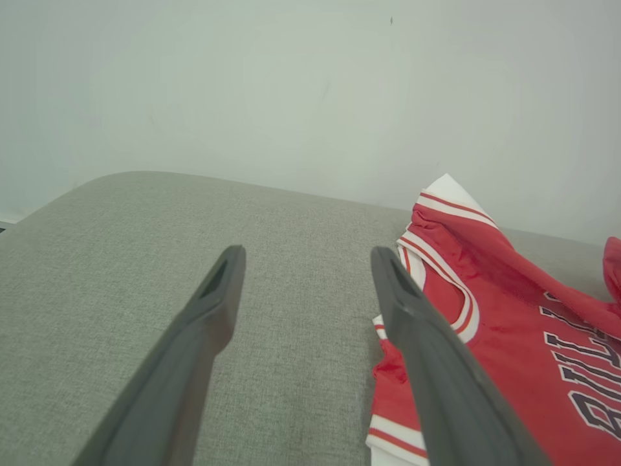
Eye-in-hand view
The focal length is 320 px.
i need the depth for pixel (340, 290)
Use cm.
27 cm
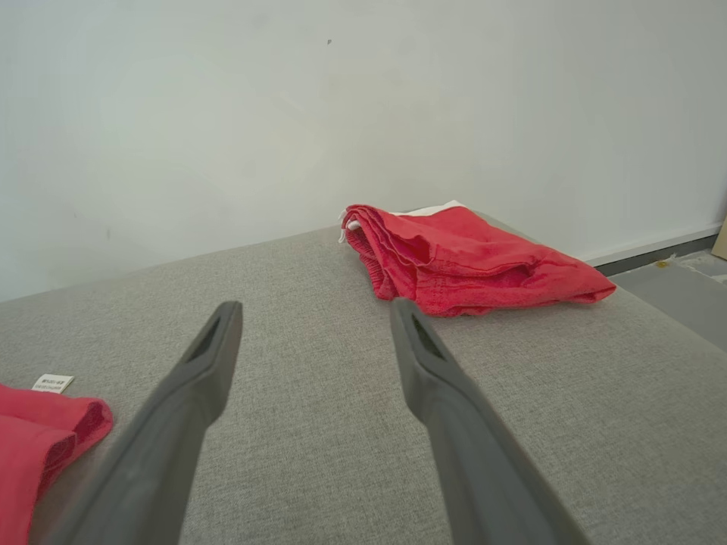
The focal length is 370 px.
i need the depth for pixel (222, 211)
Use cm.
57 cm
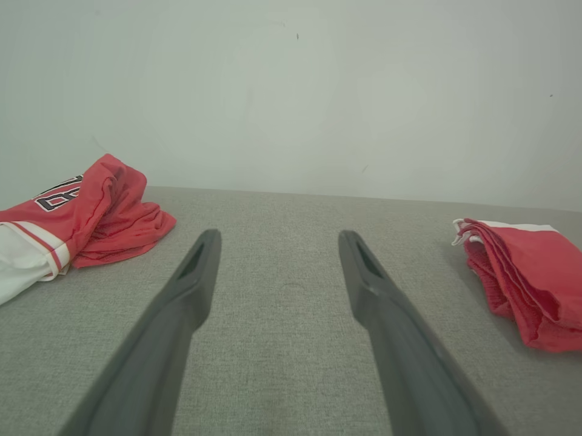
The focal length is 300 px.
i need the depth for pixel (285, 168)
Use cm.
66 cm
